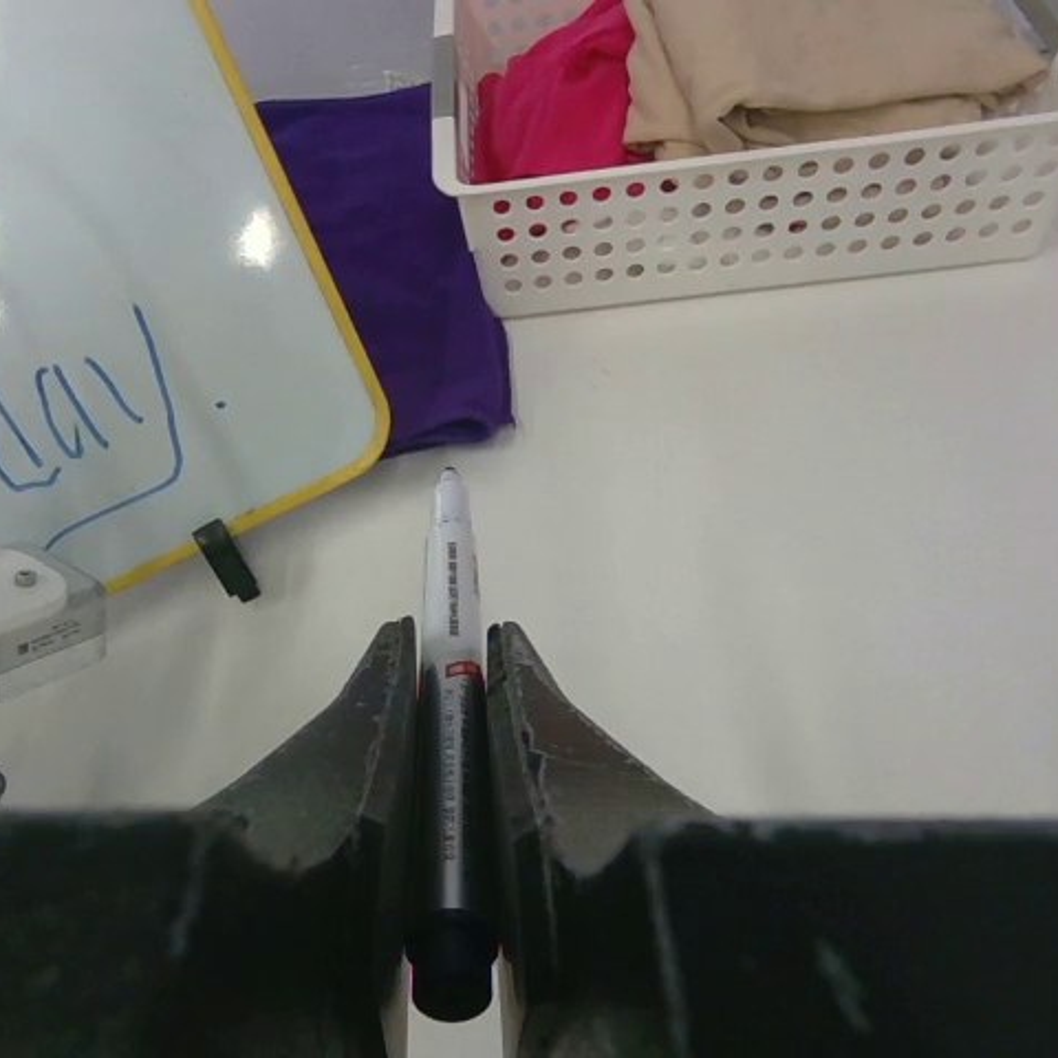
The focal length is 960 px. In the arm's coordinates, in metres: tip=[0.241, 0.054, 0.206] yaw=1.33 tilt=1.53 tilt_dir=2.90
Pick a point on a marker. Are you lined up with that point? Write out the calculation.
Marker: pixel (452, 902)
Spot straight below the gripper: (455, 642)
Gap right in the image ≈ 0.005 m
Gap up in the image ≈ -0.048 m
Image right, in the arm's axes = (cos(yaw), sin(yaw)) = (cos(1.33), sin(1.33)) = (0.238, 0.971)
Image up, in the arm's axes = (-sin(yaw), cos(yaw)) = (-0.971, 0.238)
Move = gap right × image right + gap up × image up = 0.005 × (0.238, 0.971) + (-0.048) × (-0.971, 0.238) = (0.048, -0.007) m
Target = tip + move = (0.241, 0.054) + (0.048, -0.007) = (0.289, 0.047) m
Length of the move = √(0.048² + (-0.007)²) = 0.049 m
Lined up (within 0.02 m)? 0.049 ≥ 0.02, so no
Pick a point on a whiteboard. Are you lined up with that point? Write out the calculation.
Whiteboard: pixel (12, 142)
Spot straight below the gripper: (455, 642)
Gap right in the image ≈ -0.168 m
Gap up in the image ≈ 0.240 m
Image right, in the arm's axes = (cos(yaw), sin(yaw)) = (cos(1.33), sin(1.33)) = (0.238, 0.971)
Image up, in the arm's axes = (-sin(yaw), cos(yaw)) = (-0.971, 0.238)
Move = gap right × image right + gap up × image up = -0.168 × (0.238, 0.971) + 0.240 × (-0.971, 0.238) = (-0.273, -0.106) m
Target = tip + move = (0.241, 0.054) + (-0.273, -0.106) = (-0.032, -0.052) m
Length of the move = √((-0.273)² + (-0.106)²) = 0.293 m
Lined up (within 0.02 m)? 0.293 ≥ 0.02, so no
